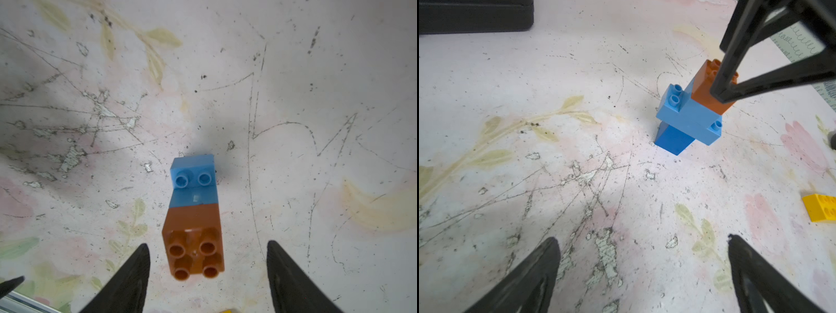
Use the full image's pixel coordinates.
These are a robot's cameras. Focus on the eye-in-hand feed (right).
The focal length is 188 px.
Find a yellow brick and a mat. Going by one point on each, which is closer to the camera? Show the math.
Yellow brick: pixel (827, 209), depth ≈ 24.7 cm
Mat: pixel (496, 79), depth ≈ 18.7 cm
Depths: 18.7 < 24.7
Answer: mat
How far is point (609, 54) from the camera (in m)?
0.27
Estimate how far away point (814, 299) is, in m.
0.20
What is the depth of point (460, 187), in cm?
13.7
